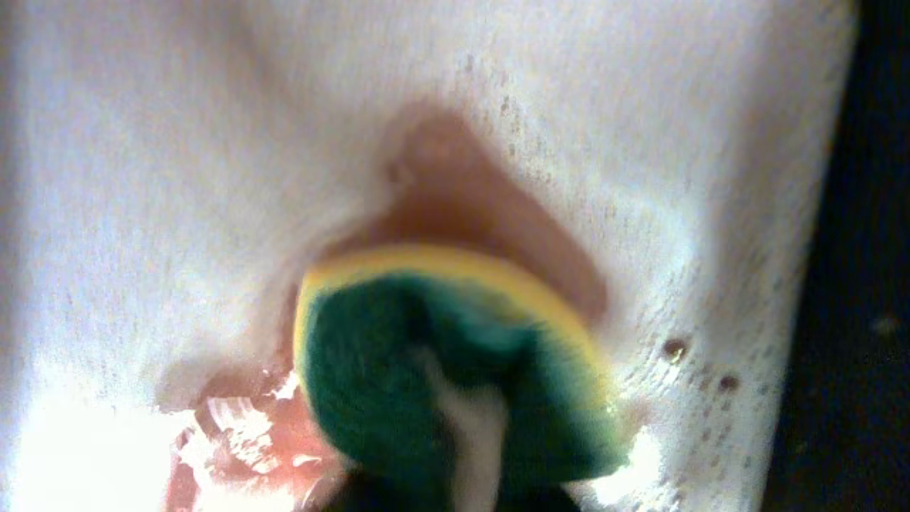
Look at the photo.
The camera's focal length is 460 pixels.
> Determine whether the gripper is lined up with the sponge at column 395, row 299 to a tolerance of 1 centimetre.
Nope
